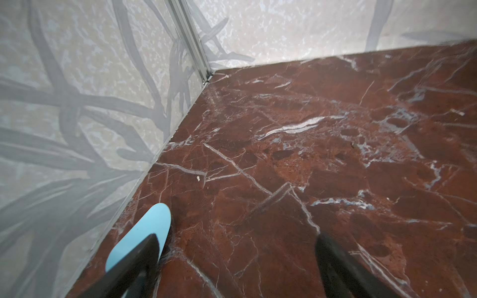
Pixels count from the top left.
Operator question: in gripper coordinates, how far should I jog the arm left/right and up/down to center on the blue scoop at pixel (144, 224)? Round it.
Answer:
Left: 4 in; down: 3 in
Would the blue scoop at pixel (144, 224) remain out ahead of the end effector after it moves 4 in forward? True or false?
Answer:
False
